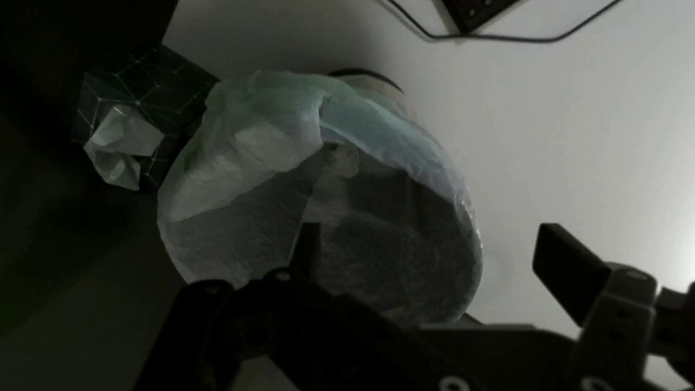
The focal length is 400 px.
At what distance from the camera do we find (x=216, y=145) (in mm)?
286

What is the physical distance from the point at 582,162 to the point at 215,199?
1.643ft

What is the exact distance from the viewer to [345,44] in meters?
0.503

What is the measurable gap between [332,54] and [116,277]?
36.7cm

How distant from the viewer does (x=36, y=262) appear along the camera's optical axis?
39.8 centimetres

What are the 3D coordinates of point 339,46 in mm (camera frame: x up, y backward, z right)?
(191, -506, -13)

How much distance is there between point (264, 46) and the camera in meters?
0.518

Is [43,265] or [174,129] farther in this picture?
[174,129]

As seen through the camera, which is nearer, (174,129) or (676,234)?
(174,129)

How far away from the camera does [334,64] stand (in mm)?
521

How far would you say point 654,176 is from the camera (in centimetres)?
56.8

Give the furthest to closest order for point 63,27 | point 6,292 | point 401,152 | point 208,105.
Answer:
1. point 63,27
2. point 6,292
3. point 208,105
4. point 401,152

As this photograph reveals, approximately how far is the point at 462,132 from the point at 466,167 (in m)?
0.060

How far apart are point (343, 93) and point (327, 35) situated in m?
0.218

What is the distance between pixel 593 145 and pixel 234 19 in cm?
50.7

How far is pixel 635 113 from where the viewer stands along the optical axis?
1.696ft

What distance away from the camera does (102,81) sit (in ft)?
1.468

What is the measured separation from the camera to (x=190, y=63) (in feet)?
1.770

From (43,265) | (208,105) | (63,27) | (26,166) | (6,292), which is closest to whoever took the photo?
(208,105)

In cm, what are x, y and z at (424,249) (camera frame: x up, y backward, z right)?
(-5.8, -44.2, 8.3)

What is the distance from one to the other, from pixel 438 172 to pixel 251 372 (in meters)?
0.340

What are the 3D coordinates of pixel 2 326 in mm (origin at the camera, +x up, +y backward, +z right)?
(-115, -355, -309)

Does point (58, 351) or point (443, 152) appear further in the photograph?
point (58, 351)
